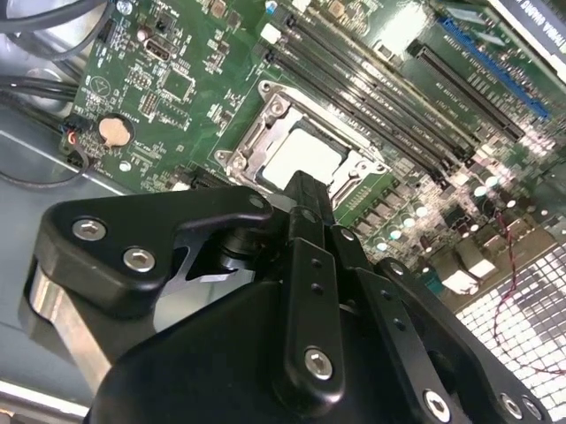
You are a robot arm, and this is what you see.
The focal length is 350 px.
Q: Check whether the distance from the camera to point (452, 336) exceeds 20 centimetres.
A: No.
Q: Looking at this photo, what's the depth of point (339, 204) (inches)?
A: About 10.1 inches.
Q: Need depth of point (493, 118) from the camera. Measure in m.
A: About 0.211 metres.
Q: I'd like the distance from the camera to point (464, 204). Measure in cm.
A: About 25.9 centimetres.
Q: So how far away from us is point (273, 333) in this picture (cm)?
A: About 7.2 centimetres.
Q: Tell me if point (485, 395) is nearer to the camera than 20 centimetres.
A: Yes.
